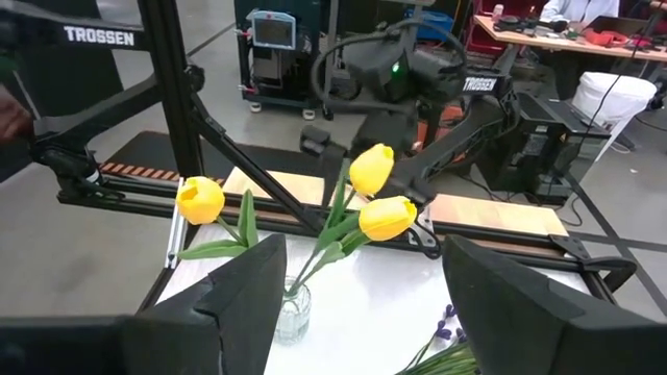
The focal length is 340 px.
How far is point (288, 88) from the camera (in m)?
2.82
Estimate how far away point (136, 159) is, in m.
2.14
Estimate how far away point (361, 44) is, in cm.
38.9
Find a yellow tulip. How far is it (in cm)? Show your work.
Pixel: (388, 215)
Endpoints: (359, 223), (416, 214)
Apparent size = sqrt((416 - 359)^2 + (223 - 214)^2) = 58 px
True size ≈ 4.9 cm
Distance from the camera = focal length * true size / apparent size = 340 * 4.9 / 58 = 28.7 cm
